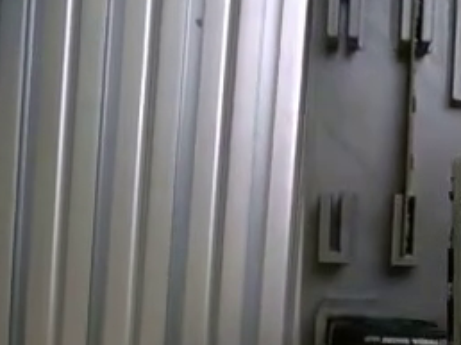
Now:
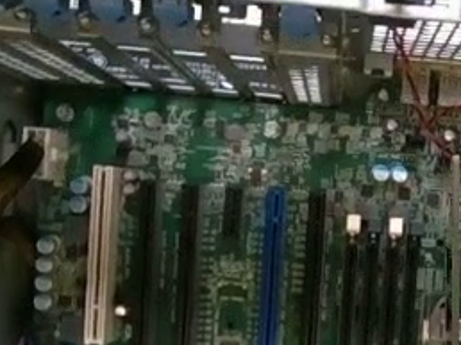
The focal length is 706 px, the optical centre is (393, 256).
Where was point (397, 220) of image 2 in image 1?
out of view
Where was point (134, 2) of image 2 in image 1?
out of view
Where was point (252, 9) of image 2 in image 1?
out of view
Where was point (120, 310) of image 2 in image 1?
out of view
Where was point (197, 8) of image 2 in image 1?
out of view
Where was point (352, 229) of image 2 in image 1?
out of view
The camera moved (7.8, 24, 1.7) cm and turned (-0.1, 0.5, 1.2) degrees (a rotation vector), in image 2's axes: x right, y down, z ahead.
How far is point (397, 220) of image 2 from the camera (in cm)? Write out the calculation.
Match in image 1: out of view, so can't triangulate
Depth ≈ 34.8 cm
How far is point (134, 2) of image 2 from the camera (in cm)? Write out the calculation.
Match in image 1: out of view, so can't triangulate
Depth ≈ 21.2 cm
